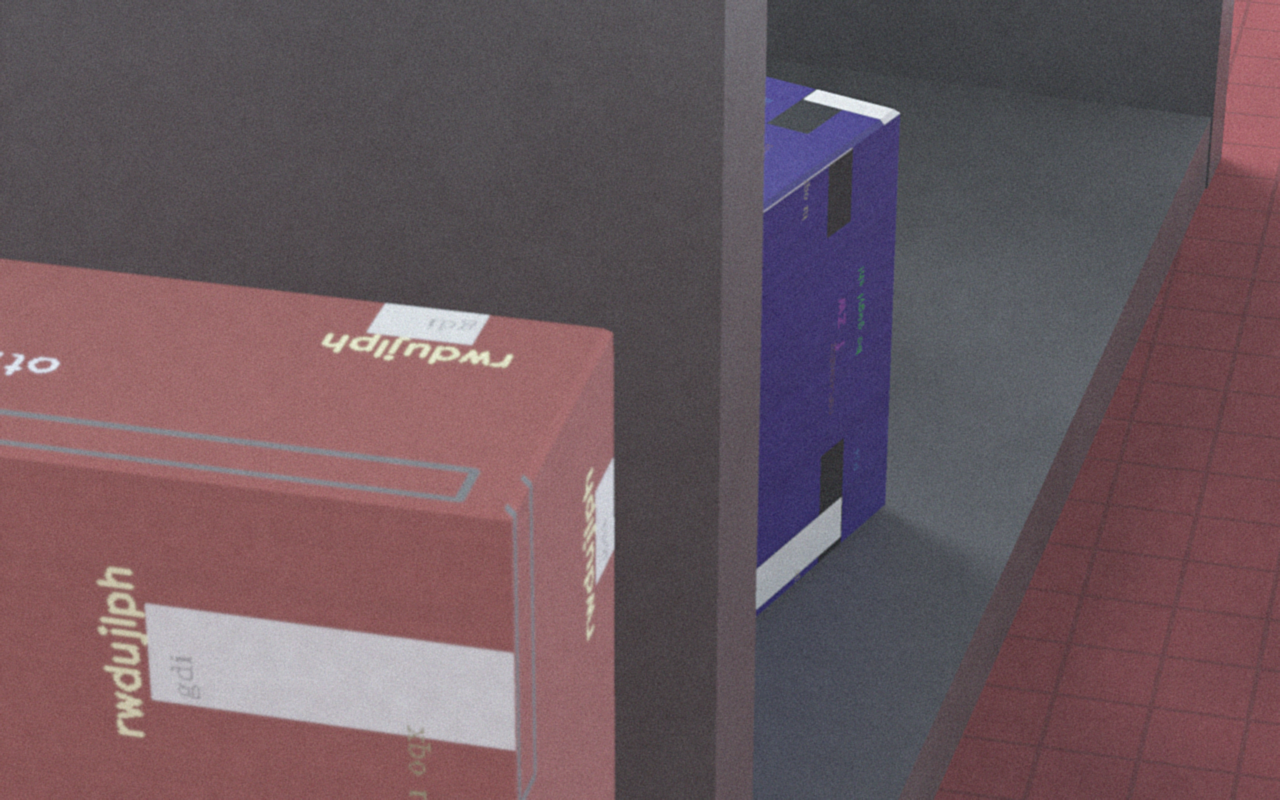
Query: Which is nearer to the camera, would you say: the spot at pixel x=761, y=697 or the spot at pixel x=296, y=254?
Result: spot at pixel x=296, y=254
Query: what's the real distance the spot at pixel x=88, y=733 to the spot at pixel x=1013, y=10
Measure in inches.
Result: 19.0
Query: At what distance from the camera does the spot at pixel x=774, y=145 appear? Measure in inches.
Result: 23.8
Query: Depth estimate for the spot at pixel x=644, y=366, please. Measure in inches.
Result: 17.1
